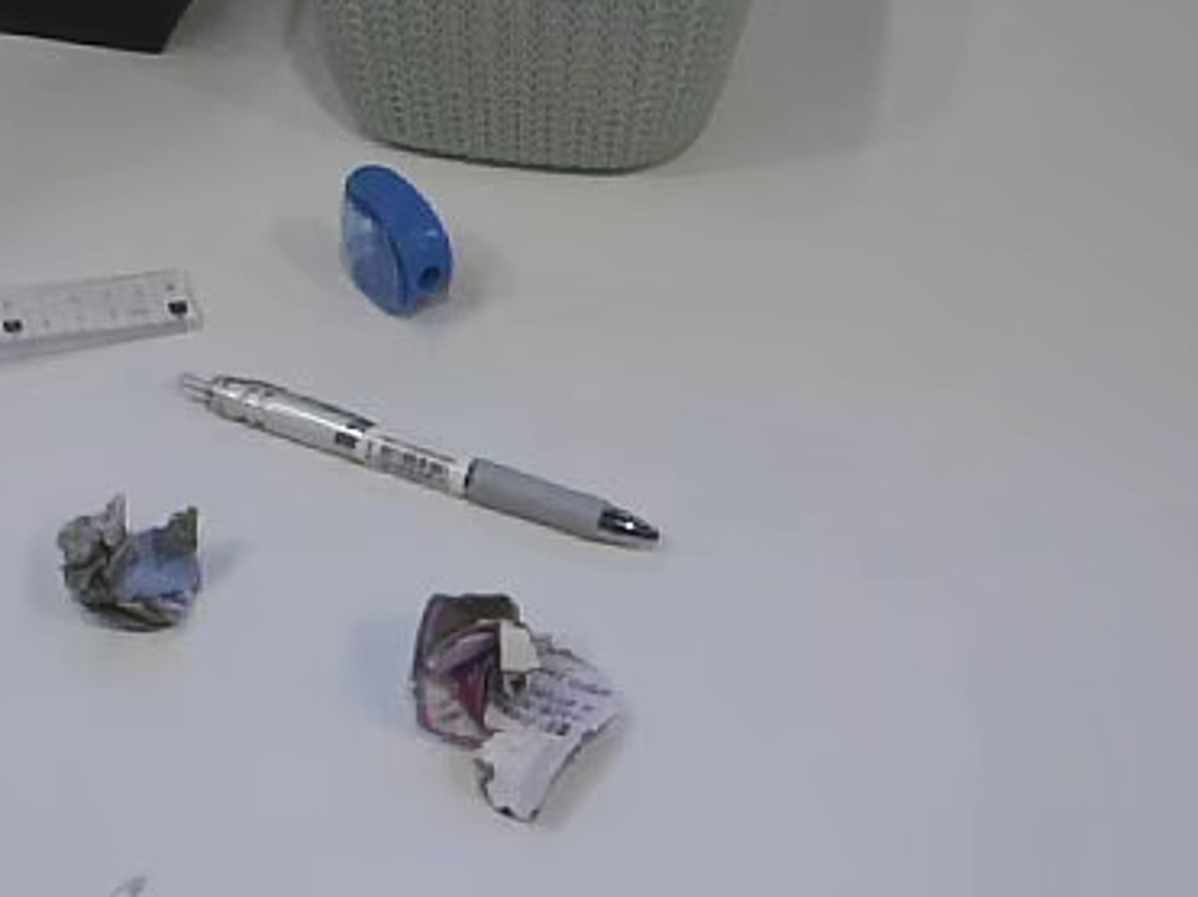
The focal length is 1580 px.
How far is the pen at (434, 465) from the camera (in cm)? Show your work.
Actual size ≈ 15.0 cm
Opposite edges: (181, 378), (654, 541)
Size in the image = √((654 − 181)² + (541 − 378)²) = 500 px
Depth = focal length × actual size ÷ size in the image = 1580 × 15.0 ÷ 500 = 47.4 cm
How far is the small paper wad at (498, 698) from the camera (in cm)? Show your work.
Actual size ≈ 4.8 cm
Opposite edges: (420, 633), (571, 759)
Size in the image = √((571 − 420)² + (759 − 633)²) = 197 px
Depth = focal length × actual size ÷ size in the image = 1580 × 4.8 ÷ 197 = 38.5 cm
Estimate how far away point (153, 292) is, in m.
0.50
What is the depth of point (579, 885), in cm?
37.4
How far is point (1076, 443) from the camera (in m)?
0.46
